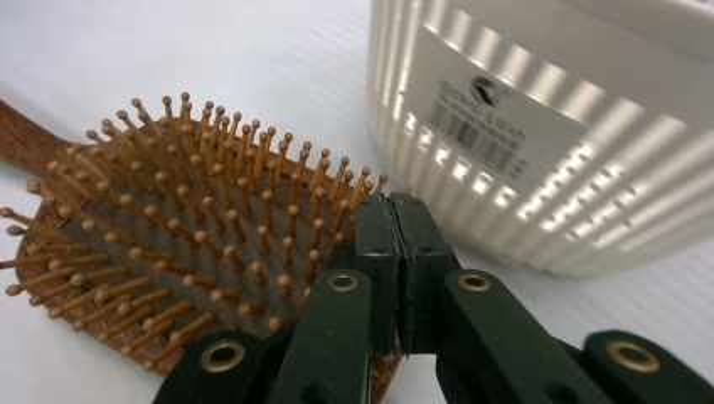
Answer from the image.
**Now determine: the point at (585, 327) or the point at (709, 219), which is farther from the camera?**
The point at (585, 327).

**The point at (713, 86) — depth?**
6.2 centimeters.

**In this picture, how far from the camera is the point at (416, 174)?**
13.6 centimeters.

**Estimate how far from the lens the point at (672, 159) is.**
7.7 centimeters.

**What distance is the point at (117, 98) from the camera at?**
17.1 centimeters.

